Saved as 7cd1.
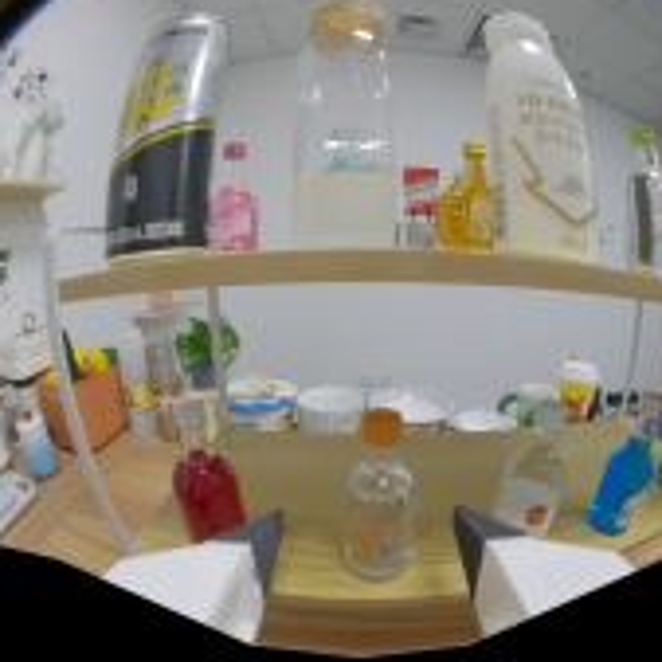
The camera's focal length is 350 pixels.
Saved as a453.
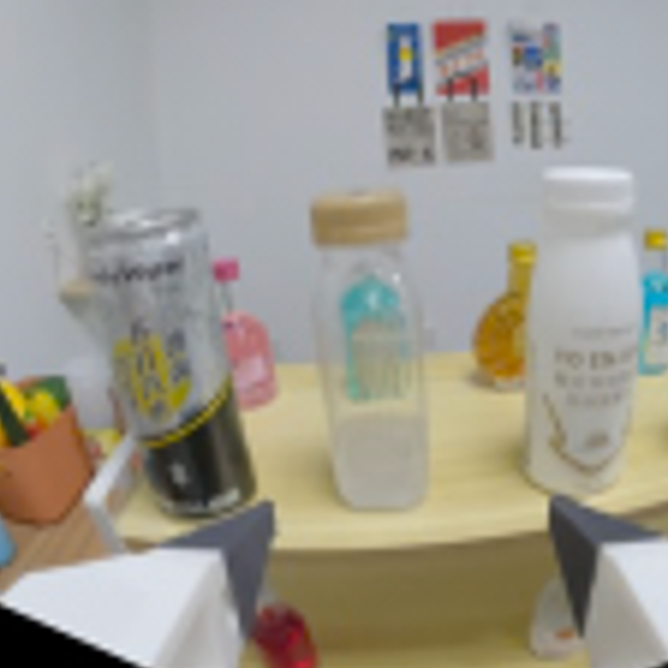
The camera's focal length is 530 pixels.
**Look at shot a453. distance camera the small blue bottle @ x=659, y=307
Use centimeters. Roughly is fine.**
Approx. 29 centimeters.

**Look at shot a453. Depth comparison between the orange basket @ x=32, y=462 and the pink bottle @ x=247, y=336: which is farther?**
The orange basket.

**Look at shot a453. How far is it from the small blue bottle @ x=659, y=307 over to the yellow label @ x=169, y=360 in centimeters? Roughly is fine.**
Approx. 29 centimeters.

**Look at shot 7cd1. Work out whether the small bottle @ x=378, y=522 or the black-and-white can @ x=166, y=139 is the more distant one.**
The small bottle.

